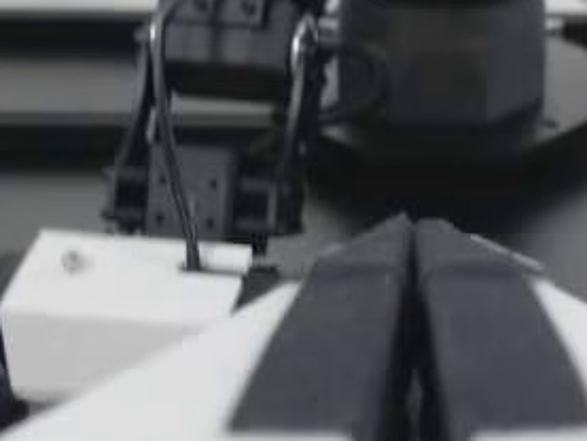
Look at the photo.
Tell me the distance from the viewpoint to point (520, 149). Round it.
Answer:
Approximately 72 cm.
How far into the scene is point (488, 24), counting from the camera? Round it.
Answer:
Maybe 70 cm.
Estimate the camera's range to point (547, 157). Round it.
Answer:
Somewhere near 74 cm.
